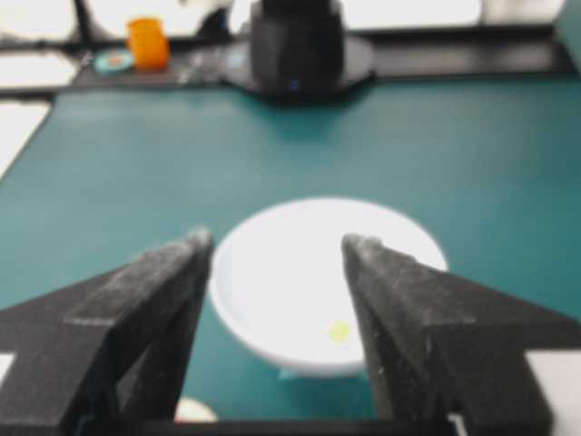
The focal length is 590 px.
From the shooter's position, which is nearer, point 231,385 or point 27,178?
point 231,385

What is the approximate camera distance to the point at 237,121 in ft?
2.31

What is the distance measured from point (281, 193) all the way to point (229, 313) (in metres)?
0.23

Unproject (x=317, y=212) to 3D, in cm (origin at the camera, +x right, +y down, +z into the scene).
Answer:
(2.4, -1.2, 46.2)

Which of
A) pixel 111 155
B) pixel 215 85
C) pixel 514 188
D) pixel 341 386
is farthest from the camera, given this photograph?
pixel 215 85

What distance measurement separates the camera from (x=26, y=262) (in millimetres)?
517

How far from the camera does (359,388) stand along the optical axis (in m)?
0.40

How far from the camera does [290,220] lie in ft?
1.50

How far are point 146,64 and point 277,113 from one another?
216 mm

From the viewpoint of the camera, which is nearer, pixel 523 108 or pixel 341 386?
pixel 341 386

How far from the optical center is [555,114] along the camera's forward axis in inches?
27.24

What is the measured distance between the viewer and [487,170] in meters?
0.60

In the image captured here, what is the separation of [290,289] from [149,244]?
15.1 centimetres

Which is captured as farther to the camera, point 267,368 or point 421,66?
point 421,66

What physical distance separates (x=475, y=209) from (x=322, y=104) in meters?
0.26

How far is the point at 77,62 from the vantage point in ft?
2.75

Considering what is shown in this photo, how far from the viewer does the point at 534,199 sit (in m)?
0.56

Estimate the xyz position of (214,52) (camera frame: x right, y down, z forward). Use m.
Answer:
(-0.102, -0.247, 0.835)

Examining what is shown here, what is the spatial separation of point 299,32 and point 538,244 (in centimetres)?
36.1

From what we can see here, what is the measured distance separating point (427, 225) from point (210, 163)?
239mm

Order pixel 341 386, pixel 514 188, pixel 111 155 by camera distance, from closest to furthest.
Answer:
pixel 341 386
pixel 514 188
pixel 111 155

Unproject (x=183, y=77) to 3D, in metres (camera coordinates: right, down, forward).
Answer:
(-0.133, -0.192, 0.759)

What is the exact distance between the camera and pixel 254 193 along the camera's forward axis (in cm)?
58.3
